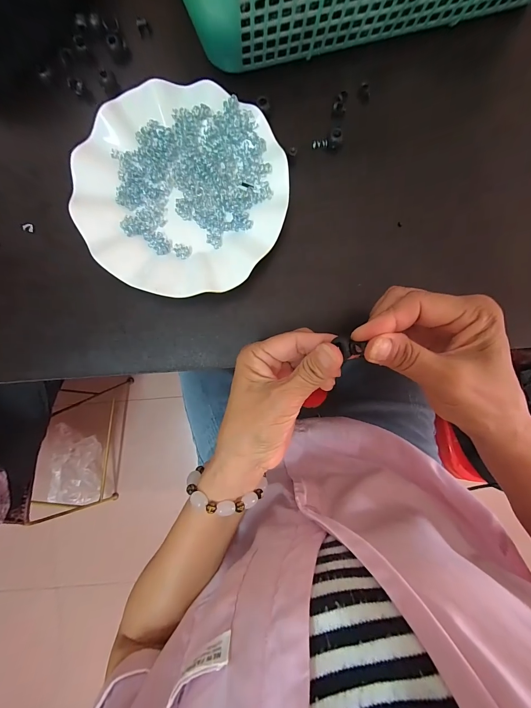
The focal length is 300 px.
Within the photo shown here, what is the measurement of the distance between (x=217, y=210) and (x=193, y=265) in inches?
2.18

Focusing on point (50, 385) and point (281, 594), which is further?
point (50, 385)

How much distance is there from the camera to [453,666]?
0.14 metres

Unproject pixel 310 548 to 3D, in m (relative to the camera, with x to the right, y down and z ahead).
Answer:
(0.031, 0.135, 0.209)

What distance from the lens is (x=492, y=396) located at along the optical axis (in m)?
0.18

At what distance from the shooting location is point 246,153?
268 millimetres

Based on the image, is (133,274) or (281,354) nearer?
(281,354)

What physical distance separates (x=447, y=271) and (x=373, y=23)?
22.4cm

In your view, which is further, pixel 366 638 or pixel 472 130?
pixel 472 130

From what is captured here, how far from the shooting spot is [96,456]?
96.9cm

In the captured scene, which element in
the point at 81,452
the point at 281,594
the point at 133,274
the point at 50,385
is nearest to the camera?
the point at 281,594

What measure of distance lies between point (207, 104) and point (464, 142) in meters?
0.25

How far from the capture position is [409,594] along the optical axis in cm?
16.2

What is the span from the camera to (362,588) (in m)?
0.17

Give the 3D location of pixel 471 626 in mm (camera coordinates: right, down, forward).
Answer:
(104, 138, 153)

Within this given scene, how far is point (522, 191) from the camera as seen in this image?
0.29 m

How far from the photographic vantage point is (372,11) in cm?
25.1

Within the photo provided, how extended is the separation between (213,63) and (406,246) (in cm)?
24.2

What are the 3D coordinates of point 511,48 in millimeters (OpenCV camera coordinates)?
(249, -309, 304)

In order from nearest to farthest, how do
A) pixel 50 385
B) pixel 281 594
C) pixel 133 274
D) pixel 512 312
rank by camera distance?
pixel 281 594
pixel 133 274
pixel 512 312
pixel 50 385

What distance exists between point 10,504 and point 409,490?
2.456 feet

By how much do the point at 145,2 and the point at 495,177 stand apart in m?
0.37

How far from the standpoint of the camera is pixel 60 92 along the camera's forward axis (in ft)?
0.94
